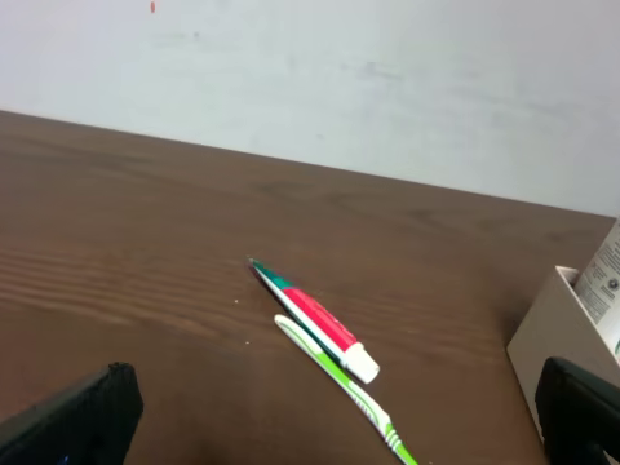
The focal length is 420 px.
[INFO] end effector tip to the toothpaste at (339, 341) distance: 220 millimeters.
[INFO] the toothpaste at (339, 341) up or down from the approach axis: Down.
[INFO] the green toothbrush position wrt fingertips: Right: 31 millimeters, down: 156 millimeters and forward: 124 millimeters.
